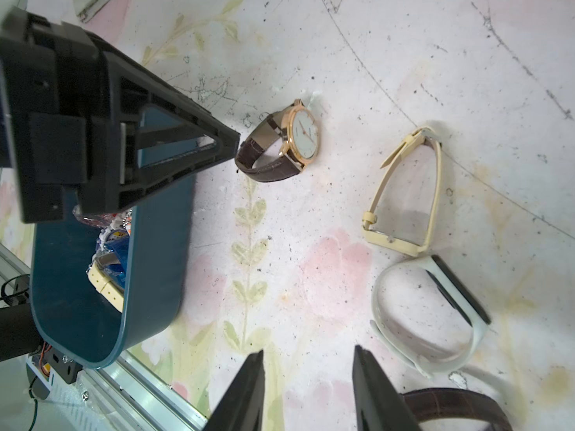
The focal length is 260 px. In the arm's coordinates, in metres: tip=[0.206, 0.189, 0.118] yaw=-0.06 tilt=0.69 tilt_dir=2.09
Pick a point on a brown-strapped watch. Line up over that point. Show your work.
Brown-strapped watch: pixel (290, 125)
Spot straight below the gripper: (367, 305)
Offset right in the image ≈ -0.044 m
Offset up in the image ≈ 0.120 m
Image right, in the arm's axes = (cos(yaw), sin(yaw)) = (cos(-0.06), sin(-0.06)) = (0.998, -0.060)
Image up, in the arm's axes = (-sin(yaw), cos(yaw)) = (0.060, 0.998)
Move = offset right × image right + offset up × image up = -0.044 × (0.998, -0.060) + 0.120 × (0.060, 0.998) = (-0.037, 0.122) m
Goal = tip + move = (0.206, 0.189) + (-0.037, 0.122) = (0.169, 0.311) m
Length of the move = √((-0.037)² + 0.122²) = 0.127 m
Already lined up (within 0.02 m)? 0.127 ≥ 0.02, so no
